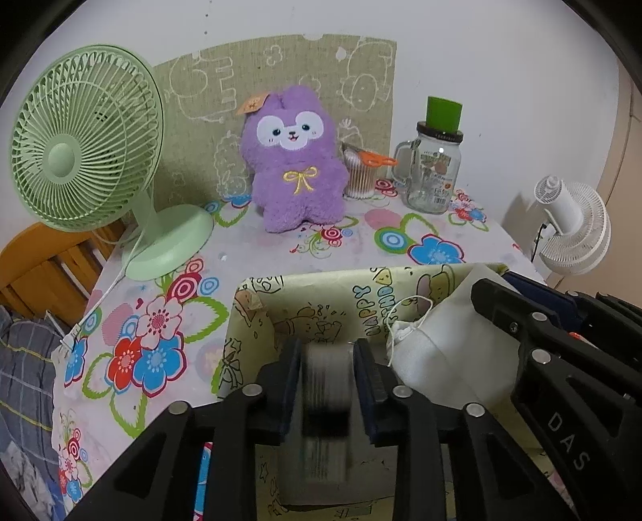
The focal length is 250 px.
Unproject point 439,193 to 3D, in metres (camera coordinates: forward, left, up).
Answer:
(0.327, -0.174, 0.131)

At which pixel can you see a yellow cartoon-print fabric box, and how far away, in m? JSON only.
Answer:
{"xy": [321, 292], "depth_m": 0.151}

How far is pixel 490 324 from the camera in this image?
104 mm

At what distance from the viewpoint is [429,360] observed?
118mm

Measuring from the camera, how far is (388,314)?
0.171 meters

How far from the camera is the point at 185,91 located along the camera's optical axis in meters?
0.253

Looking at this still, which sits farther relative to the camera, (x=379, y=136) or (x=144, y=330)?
(x=379, y=136)

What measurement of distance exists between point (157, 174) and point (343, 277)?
412mm

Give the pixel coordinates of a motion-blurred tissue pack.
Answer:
(326,396)

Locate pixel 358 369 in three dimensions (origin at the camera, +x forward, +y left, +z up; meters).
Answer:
(0.092, -0.014, -0.035)

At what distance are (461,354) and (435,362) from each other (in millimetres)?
14

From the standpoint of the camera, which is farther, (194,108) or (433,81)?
(433,81)

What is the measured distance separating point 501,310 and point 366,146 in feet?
1.316

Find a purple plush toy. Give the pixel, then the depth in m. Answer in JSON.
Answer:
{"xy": [295, 160], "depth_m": 0.282}

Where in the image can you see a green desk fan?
[84,136]

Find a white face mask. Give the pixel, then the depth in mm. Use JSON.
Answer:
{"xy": [449, 344], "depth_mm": 116}

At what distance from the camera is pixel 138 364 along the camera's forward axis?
0.652ft

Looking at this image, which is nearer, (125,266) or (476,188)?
(125,266)

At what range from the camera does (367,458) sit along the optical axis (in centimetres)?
14.5

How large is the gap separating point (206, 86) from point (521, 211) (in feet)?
2.885

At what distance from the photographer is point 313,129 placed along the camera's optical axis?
11.16 inches

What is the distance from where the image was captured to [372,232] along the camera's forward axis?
1.077 ft
